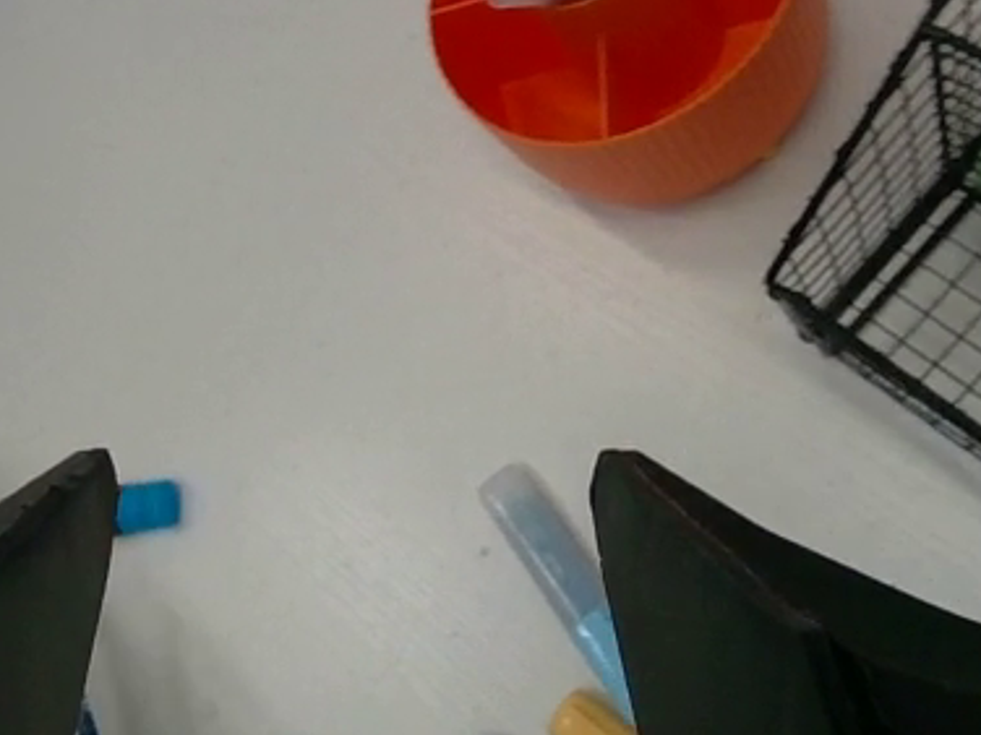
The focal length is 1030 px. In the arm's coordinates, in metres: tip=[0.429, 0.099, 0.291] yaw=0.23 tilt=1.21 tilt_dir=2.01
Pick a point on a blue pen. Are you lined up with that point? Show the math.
Blue pen: at (517, 501)
Going straight down, the gripper lands at: (743, 578)
Offset right in the picture ≈ -0.090 m
Offset up in the picture ≈ 0.036 m
Picture right, in the arm's axes = (cos(yaw), sin(yaw)) = (cos(0.23), sin(0.23)) = (0.974, 0.228)
Picture up, in the arm's axes = (-sin(yaw), cos(yaw)) = (-0.228, 0.974)
Move = offset right · picture right + offset up · picture up = -0.090 · (0.974, 0.228) + 0.036 · (-0.228, 0.974) = (-0.096, 0.015) m
Goal = tip + move = (0.429, 0.099) + (-0.096, 0.015) = (0.333, 0.114) m
Length of the move = √((-0.096)² + 0.015²) = 0.097 m
Lined up (within 0.02 m)? 0.097 ≥ 0.02, so no
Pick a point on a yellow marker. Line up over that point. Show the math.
Yellow marker: at (588, 725)
Going straight down, the gripper lands at: (743, 578)
Offset right in the picture ≈ -0.063 m
Offset up in the picture ≈ -0.054 m
Picture right, in the arm's axes = (cos(yaw), sin(yaw)) = (cos(0.23), sin(0.23)) = (0.974, 0.228)
Picture up, in the arm's axes = (-sin(yaw), cos(yaw)) = (-0.228, 0.974)
Move = offset right · picture right + offset up · picture up = -0.063 · (0.974, 0.228) + (-0.054) · (-0.228, 0.974) = (-0.049, -0.067) m
Goal = tip + move = (0.429, 0.099) + (-0.049, -0.067) = (0.380, 0.032) m
Length of the move = √((-0.049)² + (-0.067)²) = 0.083 m
Lined up to begin with (within 0.02 m)? 0.083 ≥ 0.02, so no
